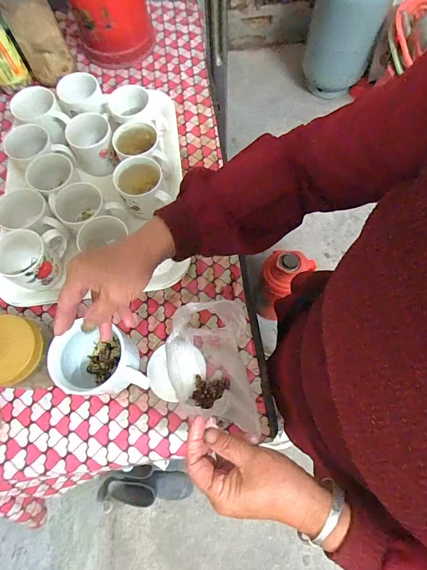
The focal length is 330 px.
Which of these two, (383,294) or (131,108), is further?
(131,108)

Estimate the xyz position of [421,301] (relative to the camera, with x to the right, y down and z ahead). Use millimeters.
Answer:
(122, 10, 195)

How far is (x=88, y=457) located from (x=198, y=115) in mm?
626

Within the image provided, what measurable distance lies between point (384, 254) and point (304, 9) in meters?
2.09

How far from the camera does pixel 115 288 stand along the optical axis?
32.1 centimetres

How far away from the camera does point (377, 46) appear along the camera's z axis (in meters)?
1.49

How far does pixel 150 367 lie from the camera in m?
0.49

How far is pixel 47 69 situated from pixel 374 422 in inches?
31.81

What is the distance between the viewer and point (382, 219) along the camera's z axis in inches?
8.85

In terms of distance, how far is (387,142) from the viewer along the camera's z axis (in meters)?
0.29

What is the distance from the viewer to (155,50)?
2.376ft

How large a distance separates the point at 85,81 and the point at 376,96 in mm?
521

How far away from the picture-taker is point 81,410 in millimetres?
479

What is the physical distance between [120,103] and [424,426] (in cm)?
63.7

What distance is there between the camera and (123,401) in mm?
482

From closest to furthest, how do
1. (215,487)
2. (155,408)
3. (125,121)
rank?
1. (215,487)
2. (155,408)
3. (125,121)

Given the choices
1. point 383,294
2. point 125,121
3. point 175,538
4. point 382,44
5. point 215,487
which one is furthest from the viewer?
point 382,44

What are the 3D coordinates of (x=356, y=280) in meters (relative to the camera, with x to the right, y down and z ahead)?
(0.102, -0.003, 0.237)

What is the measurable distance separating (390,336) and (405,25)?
1591mm

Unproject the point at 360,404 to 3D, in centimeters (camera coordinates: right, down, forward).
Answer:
(9.9, 8.1, 22.3)

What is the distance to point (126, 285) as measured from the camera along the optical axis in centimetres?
32.6

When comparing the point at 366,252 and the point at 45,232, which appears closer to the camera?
the point at 366,252

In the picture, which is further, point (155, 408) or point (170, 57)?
point (170, 57)
